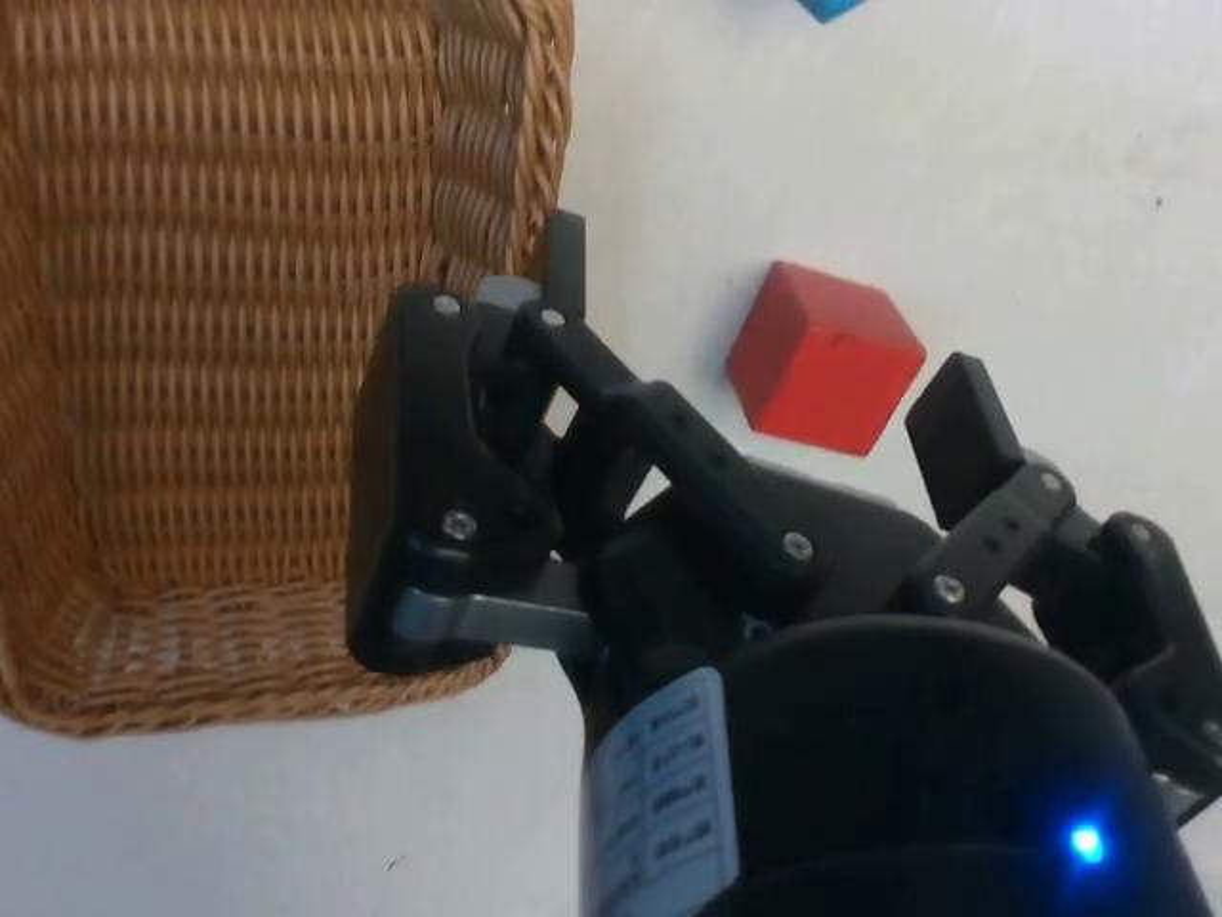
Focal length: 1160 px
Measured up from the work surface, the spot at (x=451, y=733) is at 0 mm.
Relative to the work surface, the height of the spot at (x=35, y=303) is 18 mm.
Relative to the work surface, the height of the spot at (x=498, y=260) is 53 mm.
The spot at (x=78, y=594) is 25 mm above the work surface.
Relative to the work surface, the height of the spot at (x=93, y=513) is 15 mm.
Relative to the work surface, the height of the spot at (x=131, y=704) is 60 mm.
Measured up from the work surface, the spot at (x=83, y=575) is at 19 mm.
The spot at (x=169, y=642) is 35 mm above the work surface.
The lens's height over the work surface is 389 mm.
